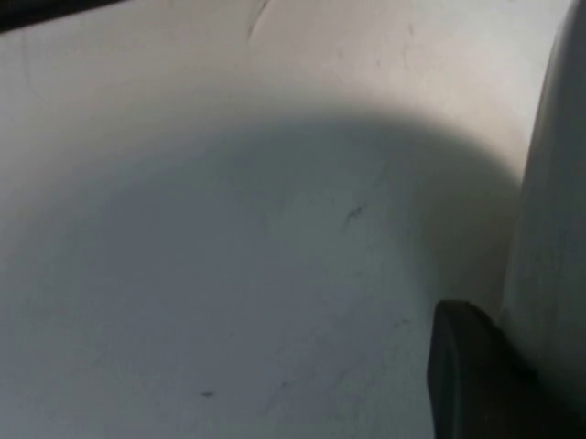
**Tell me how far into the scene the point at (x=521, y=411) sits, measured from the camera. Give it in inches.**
2.8

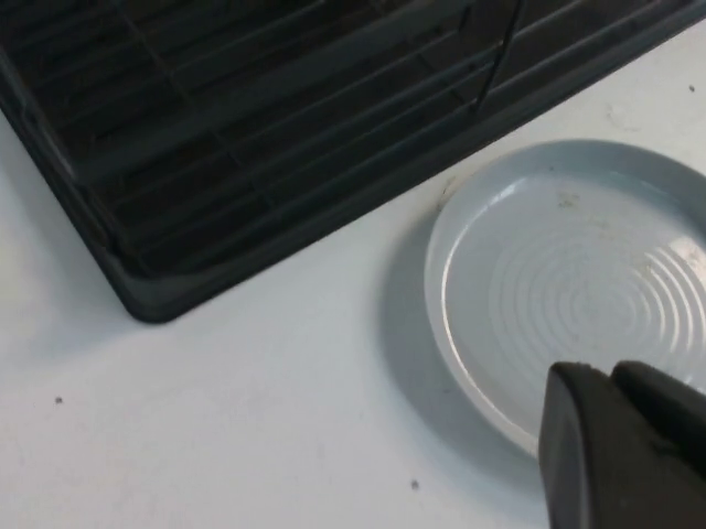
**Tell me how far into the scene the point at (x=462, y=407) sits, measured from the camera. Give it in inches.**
13.5

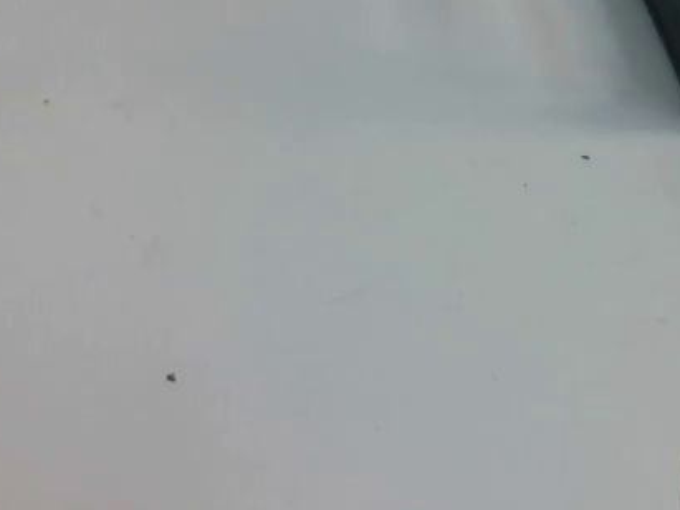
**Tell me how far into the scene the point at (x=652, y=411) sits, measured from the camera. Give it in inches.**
11.6

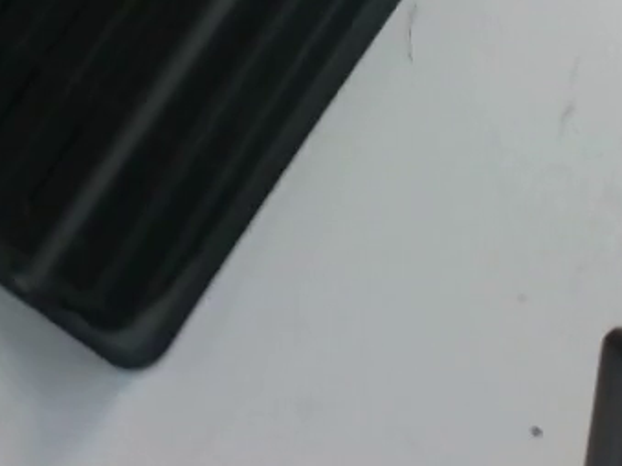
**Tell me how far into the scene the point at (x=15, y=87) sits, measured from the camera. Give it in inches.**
19.2

